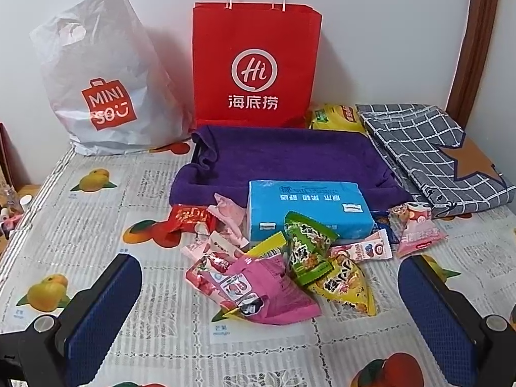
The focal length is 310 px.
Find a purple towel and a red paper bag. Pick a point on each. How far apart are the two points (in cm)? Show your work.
Purple towel: at (231, 156), depth: about 57.9 cm
Red paper bag: at (254, 54), depth: about 53.7 cm
Offset in the image plane: about 19.1 cm
Depth offset = 57.9 - 53.7 = 4.2 cm
Distance = sqrt(offset in the image plane^2 + depth offset^2) = sqrt(19.1^2 + 4.2^2) = 19.6 cm
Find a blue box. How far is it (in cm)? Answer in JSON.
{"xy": [339, 206], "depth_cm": 38.5}
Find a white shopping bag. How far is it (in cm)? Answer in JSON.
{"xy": [105, 78], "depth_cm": 46.6}
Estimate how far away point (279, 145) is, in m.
0.618
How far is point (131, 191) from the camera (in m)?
0.468
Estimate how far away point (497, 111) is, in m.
0.635
